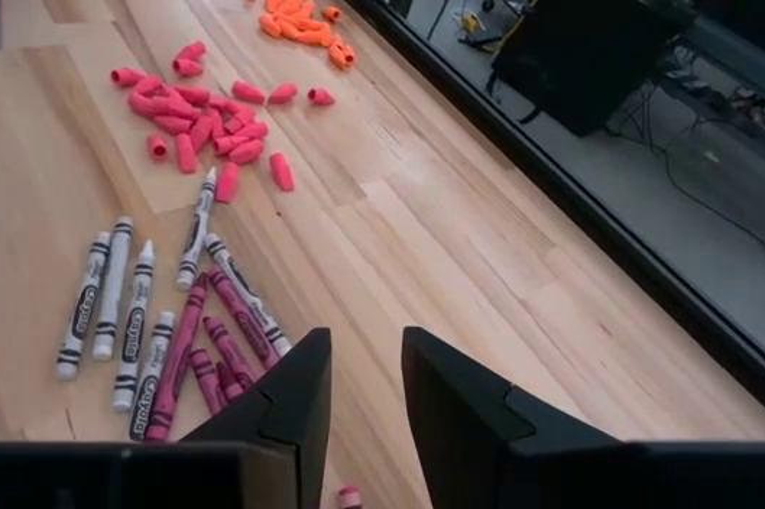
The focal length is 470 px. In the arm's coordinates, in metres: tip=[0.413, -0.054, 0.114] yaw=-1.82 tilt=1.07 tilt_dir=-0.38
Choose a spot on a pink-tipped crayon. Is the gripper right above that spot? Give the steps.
Pink-tipped crayon: at (221, 340)
Where the gripper would land: (285, 485)
Error right in the image ≈ -0.036 m
Error up in the image ≈ 0.061 m
Image right, in the arm's axes = (cos(yaw), sin(yaw)) = (cos(-1.82), sin(-1.82)) = (-0.247, -0.969)
Image up, in the arm's axes = (-sin(yaw), cos(yaw)) = (0.969, -0.247)
Move = error right × image right + error up × image up = -0.036 × (-0.247, -0.969) + 0.061 × (0.969, -0.247) = (0.068, 0.020) m
Goal = tip + move = (0.413, -0.054) + (0.068, 0.020) = (0.481, -0.034) m
Length of the move = √(0.068² + 0.020²) = 0.071 m
Lined up (within 0.02 m)? 0.071 ≥ 0.02, so no
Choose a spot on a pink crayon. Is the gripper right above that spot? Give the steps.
Pink crayon: at (180, 346)
Where the gripper would land: (285, 485)
Error right in the image ≈ -0.055 m
Error up in the image ≈ 0.054 m
Image right, in the arm's axes = (cos(yaw), sin(yaw)) = (cos(-1.82), sin(-1.82)) = (-0.247, -0.969)
Image up, in the arm's axes = (-sin(yaw), cos(yaw)) = (0.969, -0.247)
Move = error right × image right + error up × image up = -0.055 × (-0.247, -0.969) + 0.054 × (0.969, -0.247) = (0.066, 0.040) m
Goal = tip + move = (0.413, -0.054) + (0.066, 0.040) = (0.479, -0.014) m
Length of the move = √(0.066² + 0.040²) = 0.077 m
Lined up (within 0.02 m)? 0.077 ≥ 0.02, so no
